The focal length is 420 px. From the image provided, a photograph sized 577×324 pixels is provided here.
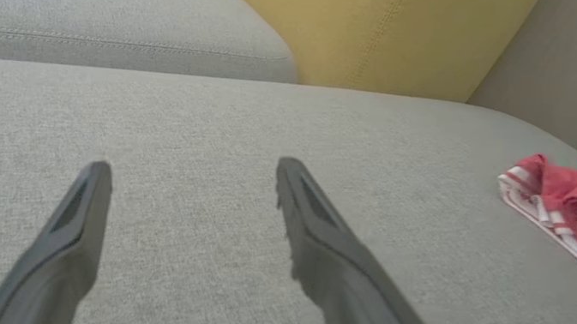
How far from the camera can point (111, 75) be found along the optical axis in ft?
1.062

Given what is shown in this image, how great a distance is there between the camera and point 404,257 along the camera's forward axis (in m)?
0.257

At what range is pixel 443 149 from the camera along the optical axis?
1.360 ft

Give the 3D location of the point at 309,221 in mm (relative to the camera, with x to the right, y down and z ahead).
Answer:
(4, 12, 87)

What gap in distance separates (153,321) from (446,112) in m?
0.470

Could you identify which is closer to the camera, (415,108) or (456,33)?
(415,108)

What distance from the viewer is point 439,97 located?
0.755 meters

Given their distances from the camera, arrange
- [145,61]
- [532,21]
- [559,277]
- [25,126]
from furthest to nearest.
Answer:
[532,21]
[145,61]
[559,277]
[25,126]

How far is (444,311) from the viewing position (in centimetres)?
23.7

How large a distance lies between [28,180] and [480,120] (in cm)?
53.7

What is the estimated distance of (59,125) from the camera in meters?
0.232

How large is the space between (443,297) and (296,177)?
177 mm

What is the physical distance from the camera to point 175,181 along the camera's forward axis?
9.06 inches

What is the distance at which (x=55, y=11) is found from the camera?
429mm

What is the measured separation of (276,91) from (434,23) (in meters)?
0.331

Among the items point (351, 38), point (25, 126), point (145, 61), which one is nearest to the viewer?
point (25, 126)

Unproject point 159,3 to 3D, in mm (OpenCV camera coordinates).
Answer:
(-171, -215, 536)

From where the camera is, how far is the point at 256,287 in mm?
196

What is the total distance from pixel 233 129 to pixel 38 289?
0.242 m

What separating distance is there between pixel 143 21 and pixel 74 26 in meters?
0.090

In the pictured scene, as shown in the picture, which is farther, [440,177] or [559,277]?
[440,177]

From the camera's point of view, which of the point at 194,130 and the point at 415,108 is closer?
the point at 194,130

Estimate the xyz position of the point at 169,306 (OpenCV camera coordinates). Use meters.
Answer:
(-0.048, 0.060, 0.169)
